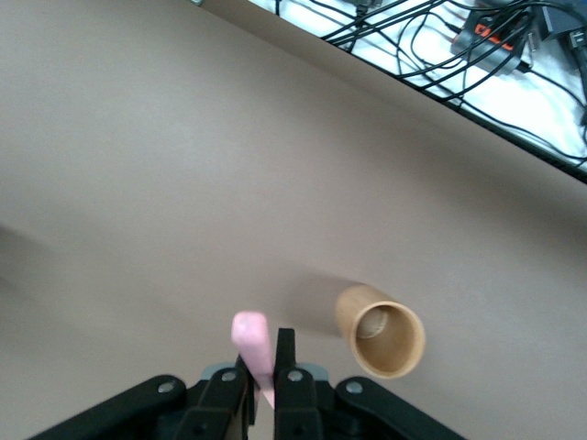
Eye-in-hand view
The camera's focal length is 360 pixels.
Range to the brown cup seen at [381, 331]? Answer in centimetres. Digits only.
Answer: 46.6
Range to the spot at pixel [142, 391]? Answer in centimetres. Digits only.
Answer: 10.8
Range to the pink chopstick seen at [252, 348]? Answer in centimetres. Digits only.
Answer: 11.1
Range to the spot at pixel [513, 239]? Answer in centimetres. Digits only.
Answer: 50.8
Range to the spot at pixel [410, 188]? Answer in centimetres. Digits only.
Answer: 50.7
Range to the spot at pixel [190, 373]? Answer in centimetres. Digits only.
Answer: 49.6
